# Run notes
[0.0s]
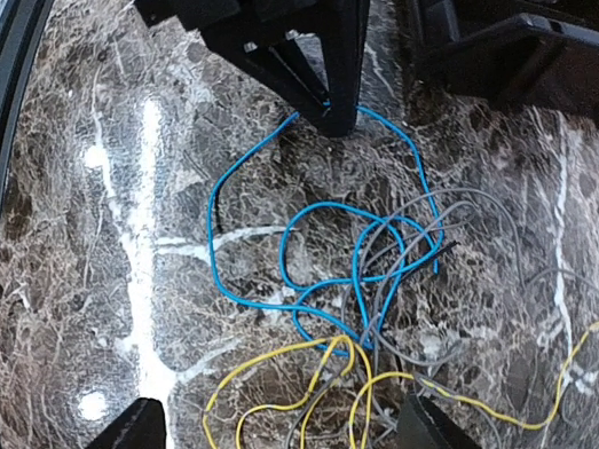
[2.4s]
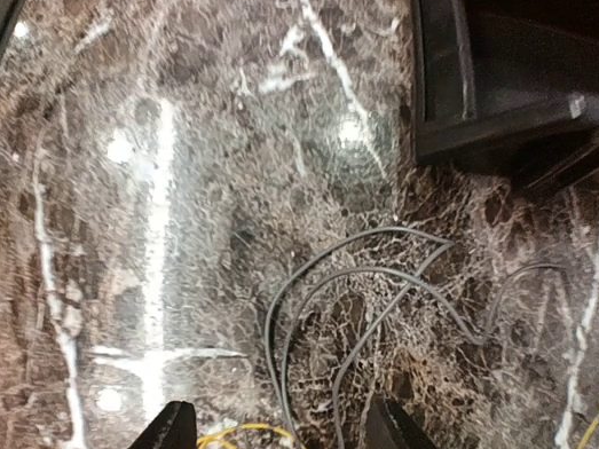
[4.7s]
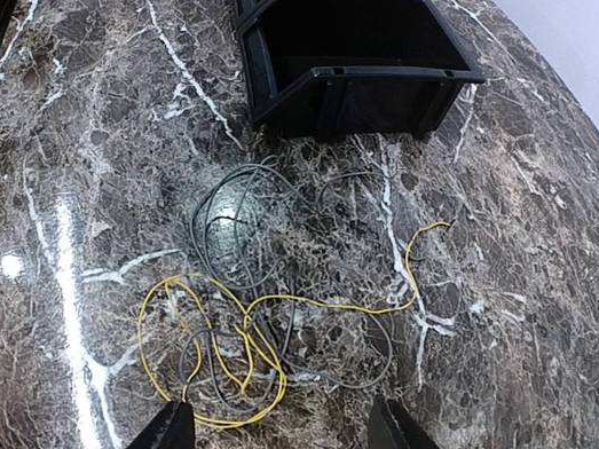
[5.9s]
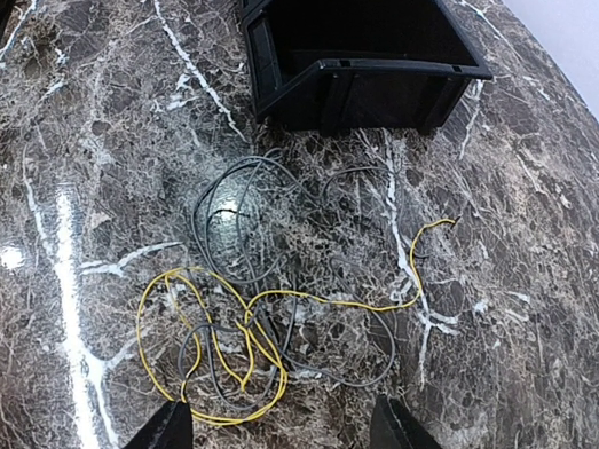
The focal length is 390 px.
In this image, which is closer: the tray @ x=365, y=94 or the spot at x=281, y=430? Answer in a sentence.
I'd say the spot at x=281, y=430.

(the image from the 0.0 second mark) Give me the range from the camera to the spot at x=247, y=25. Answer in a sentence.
It's about 13.8 centimetres away.

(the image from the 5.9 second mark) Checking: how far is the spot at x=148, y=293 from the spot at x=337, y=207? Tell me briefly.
Around 14.3 centimetres.

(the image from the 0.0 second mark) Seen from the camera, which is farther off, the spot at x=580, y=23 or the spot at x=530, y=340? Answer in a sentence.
The spot at x=580, y=23 is deeper.

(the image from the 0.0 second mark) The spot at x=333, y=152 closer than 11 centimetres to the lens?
nope

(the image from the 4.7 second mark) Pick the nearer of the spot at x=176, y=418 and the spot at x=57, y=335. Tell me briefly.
The spot at x=176, y=418, it seems.

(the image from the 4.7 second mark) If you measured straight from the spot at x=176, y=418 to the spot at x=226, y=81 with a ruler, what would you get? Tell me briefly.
Somewhere around 31.0 centimetres.

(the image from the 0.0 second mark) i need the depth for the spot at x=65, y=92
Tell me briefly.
Estimated at 21.3 centimetres.

